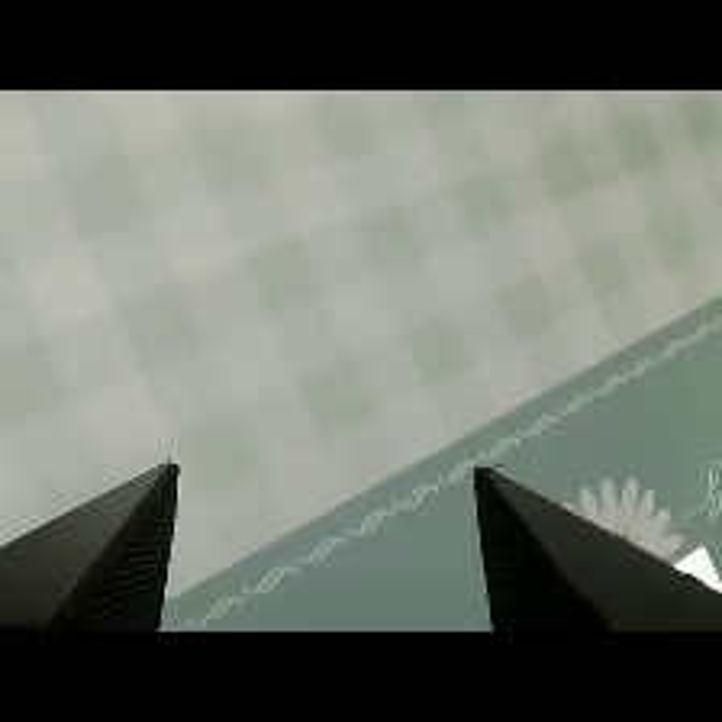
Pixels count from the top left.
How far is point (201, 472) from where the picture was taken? 0.419 m
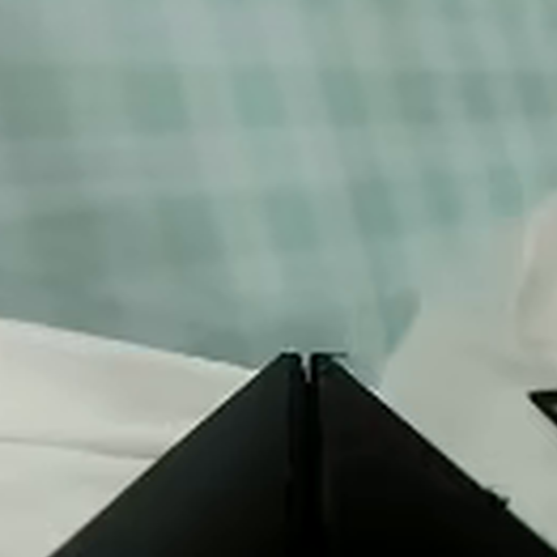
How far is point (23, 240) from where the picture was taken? 0.486 m
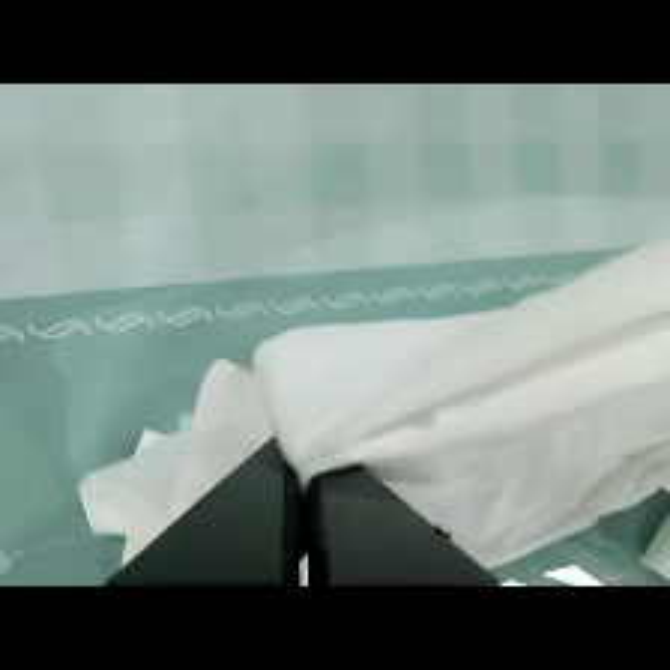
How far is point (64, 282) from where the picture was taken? 0.396 m
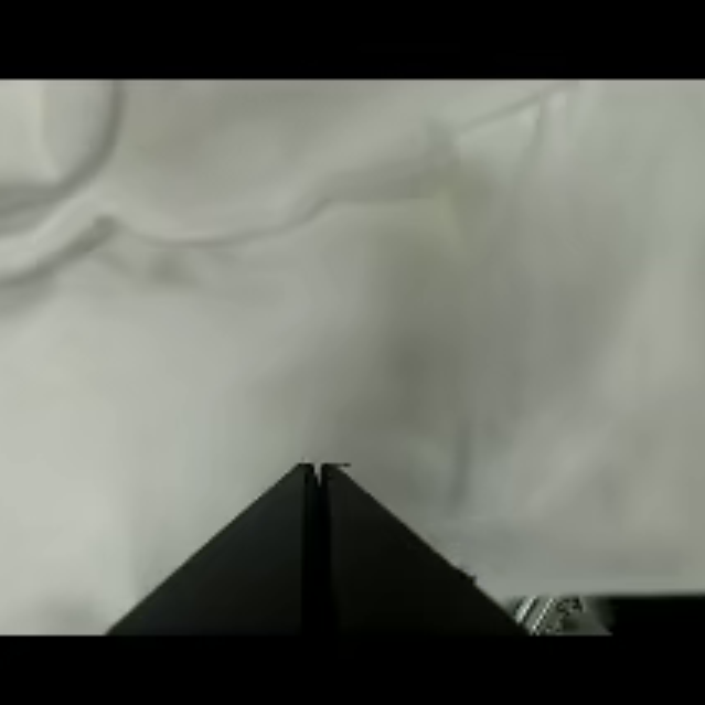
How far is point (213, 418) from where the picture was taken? 0.262 m
